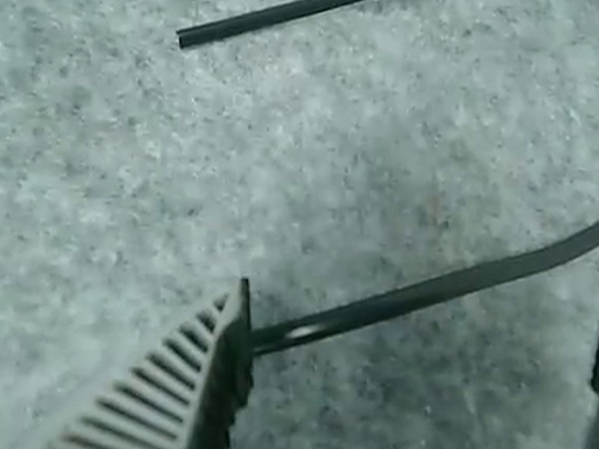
Give the depth of the surface at 373,300 relative to the camera. Measure in centimetres.

16.1

Depth reading at the surface at 421,354 in centimetres?

16.3

How much is the distance from the surface at 421,354 to the surface at 585,379 in centimetres?

4.4

need distance the surface at 106,30 to the surface at 499,69
Measure in centimetres.

10.3

Is the surface at 138,19 less than 8 cm away from where the picture was taken? Return a boolean.

false

